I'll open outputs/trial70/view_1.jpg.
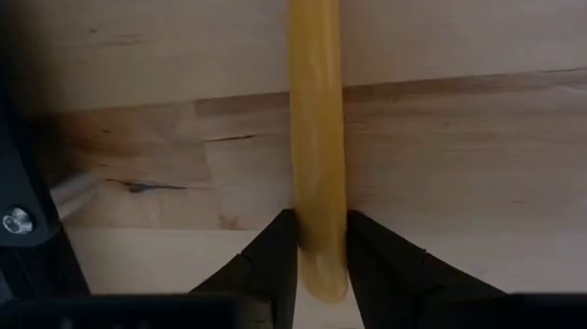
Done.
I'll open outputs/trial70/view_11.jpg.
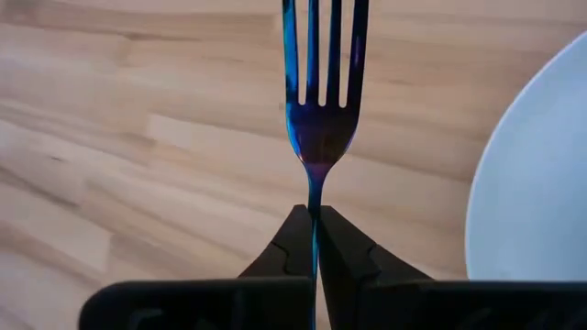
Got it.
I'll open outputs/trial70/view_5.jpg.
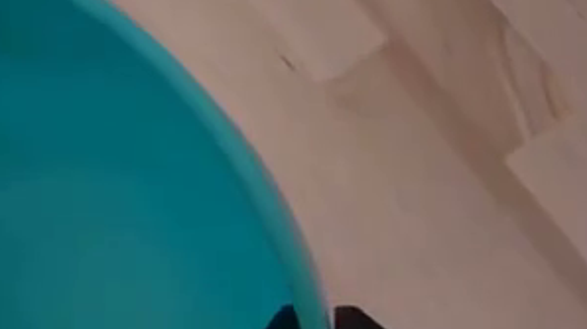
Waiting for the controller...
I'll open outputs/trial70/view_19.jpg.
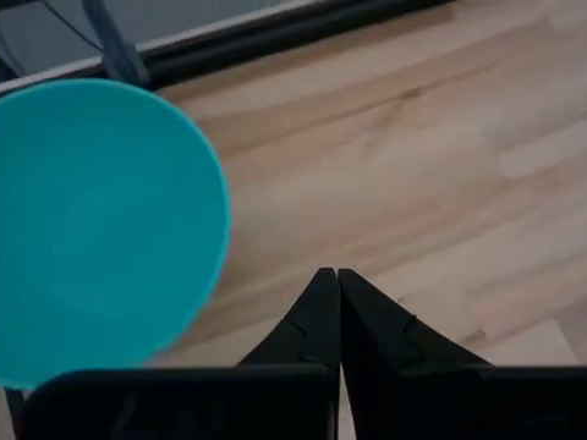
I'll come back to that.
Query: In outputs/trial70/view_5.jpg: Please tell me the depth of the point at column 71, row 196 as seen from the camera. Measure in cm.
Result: The depth at the point at column 71, row 196 is 13.9 cm.
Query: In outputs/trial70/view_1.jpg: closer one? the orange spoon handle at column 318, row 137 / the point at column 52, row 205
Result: Looking at the orange spoon handle at column 318, row 137 and the point at column 52, row 205, what sits nearer the lens is the orange spoon handle at column 318, row 137.
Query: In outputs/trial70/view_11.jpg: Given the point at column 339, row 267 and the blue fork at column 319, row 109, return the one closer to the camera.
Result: Measured from the camera, the closer of the point at column 339, row 267 and the blue fork at column 319, row 109 is the point at column 339, row 267.
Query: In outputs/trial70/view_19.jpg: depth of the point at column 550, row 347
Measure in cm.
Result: The image puts the point at column 550, row 347 at a depth of 25.9 cm.
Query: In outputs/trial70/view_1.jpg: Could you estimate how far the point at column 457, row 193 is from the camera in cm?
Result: The range from the camera to the point at column 457, row 193 is 9.7 cm.
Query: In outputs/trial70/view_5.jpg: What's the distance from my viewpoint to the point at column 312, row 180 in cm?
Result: The distance from the camera to the point at column 312, row 180 is 31.4 cm.
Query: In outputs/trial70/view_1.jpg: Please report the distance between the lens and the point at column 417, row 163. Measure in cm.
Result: The distance between the lens and the point at column 417, row 163 is 9.7 cm.
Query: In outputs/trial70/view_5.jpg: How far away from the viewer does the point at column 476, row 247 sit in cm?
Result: Relative to the camera, the point at column 476, row 247 sits at a depth of 29.7 cm.
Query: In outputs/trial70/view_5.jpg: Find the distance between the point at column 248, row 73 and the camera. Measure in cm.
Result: The point at column 248, row 73 has a depth from the camera of 33.4 cm.
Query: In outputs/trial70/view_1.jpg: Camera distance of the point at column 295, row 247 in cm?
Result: The estimated depth of the point at column 295, row 247 from the camera is 8.9 cm.
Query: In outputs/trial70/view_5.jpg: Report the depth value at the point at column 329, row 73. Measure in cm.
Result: The point at column 329, row 73 is at a depth of 33.1 cm.
